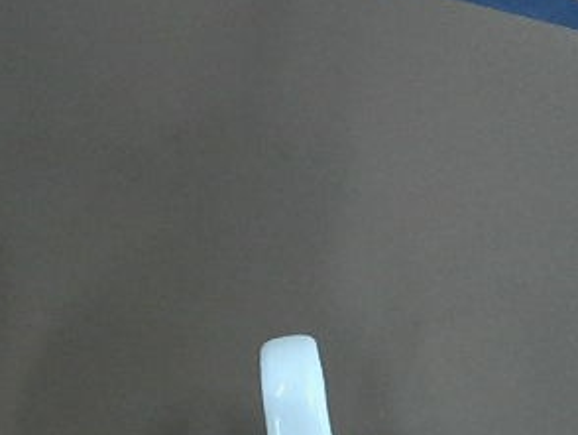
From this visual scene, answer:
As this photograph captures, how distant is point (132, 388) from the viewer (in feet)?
0.918

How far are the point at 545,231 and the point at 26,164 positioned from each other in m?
0.163

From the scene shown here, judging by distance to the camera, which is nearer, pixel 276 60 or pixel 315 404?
pixel 315 404

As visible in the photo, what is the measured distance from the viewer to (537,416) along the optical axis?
27.8 cm

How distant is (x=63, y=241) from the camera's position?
285mm

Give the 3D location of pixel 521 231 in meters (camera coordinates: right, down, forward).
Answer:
(0.073, 0.004, 0.284)

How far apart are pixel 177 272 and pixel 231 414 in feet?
0.153

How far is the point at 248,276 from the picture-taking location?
28.3cm

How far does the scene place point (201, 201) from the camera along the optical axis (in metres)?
0.286

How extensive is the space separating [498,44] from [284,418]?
0.479 ft

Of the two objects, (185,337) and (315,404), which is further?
(185,337)

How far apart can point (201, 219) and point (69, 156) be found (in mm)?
46

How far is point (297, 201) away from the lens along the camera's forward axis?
0.286 metres

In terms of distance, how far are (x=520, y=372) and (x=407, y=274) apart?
0.046m

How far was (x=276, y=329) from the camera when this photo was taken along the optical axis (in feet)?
0.923

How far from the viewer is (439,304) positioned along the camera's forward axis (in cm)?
28.2

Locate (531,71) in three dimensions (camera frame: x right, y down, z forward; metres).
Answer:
(0.076, -0.046, 0.289)

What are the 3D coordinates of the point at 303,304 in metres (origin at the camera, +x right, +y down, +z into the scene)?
(0.005, 0.027, 0.282)

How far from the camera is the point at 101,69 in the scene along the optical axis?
291mm
